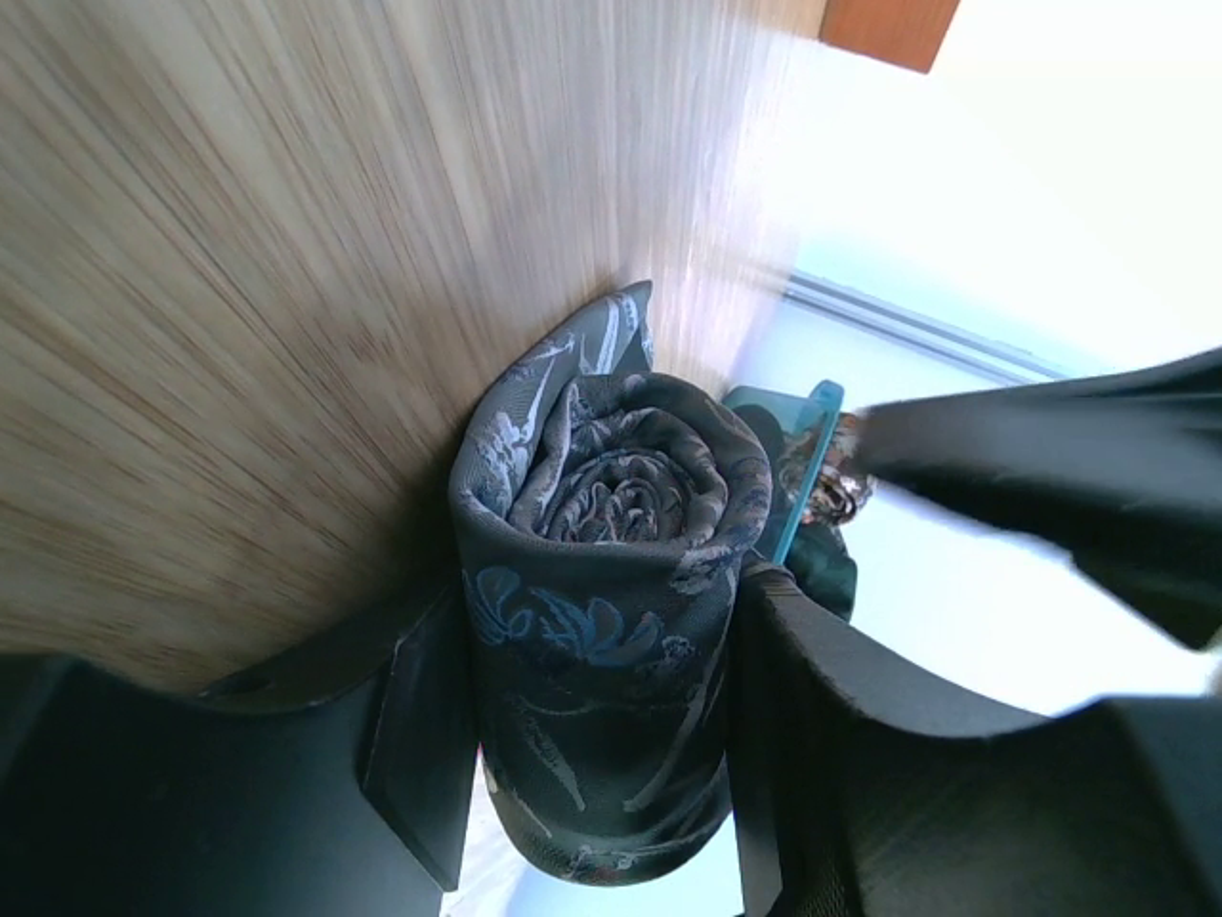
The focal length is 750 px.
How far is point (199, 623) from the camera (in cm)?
7.6
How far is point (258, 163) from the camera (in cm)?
5.9
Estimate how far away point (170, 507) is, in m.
0.065
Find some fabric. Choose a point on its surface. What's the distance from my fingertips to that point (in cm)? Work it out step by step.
Where the fingertips would meet: pixel (600, 548), depth: about 14.9 cm
Fabric: pixel (613, 491), depth: about 12.9 cm
Forward = object depth - fingertip depth = 12.9 - 14.9 = -2.0 cm
Right of the fingertips: about 0.3 cm
Down from the fingertips: about -1.2 cm
Distance = sqrt(forward^2 + right^2 + down^2) = sqrt((-2.0)^2 + 0.3^2 + (-1.2)^2) = 2.4 cm
